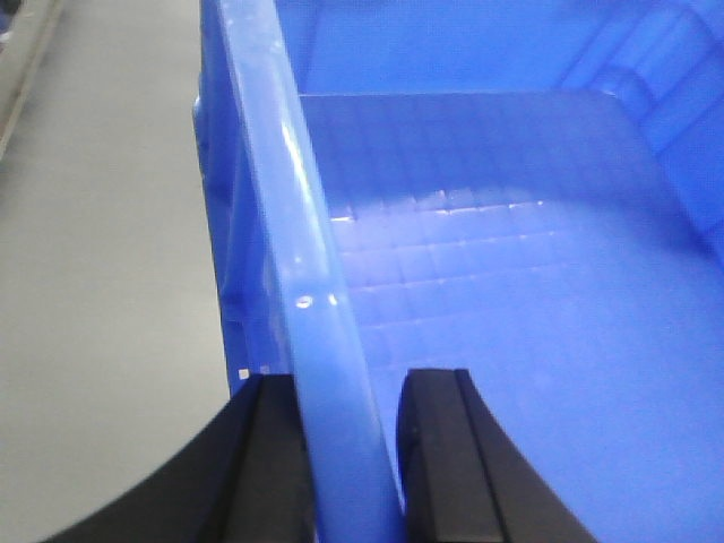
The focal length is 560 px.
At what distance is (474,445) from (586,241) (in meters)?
0.299

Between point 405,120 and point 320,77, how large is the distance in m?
0.062

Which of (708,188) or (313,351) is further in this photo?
(708,188)

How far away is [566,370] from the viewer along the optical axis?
305mm

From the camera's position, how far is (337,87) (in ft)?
1.213

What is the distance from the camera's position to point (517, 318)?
31.4 centimetres

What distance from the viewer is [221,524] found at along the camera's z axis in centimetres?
6.9

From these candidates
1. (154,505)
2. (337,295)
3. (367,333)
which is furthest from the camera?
(367,333)

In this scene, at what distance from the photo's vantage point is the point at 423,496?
0.255ft

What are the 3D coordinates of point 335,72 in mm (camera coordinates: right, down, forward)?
(-10, -113, 360)

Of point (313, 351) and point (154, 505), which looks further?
point (313, 351)

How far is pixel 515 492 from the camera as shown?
76 millimetres

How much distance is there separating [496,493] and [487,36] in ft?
1.113

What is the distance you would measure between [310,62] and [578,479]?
0.921ft

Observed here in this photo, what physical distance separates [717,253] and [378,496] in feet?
1.201

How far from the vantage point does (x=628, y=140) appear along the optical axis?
0.402 metres

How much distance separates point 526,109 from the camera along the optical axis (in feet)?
1.300

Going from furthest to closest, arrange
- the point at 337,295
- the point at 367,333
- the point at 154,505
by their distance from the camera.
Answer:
1. the point at 367,333
2. the point at 337,295
3. the point at 154,505

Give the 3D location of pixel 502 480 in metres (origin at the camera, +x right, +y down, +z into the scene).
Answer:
(0.021, 0.033, 0.078)

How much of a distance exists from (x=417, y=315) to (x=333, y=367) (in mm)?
198

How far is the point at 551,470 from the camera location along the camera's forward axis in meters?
0.276

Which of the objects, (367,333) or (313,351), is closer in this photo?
(313,351)

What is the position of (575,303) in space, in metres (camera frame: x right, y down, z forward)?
(0.132, 0.033, 0.329)
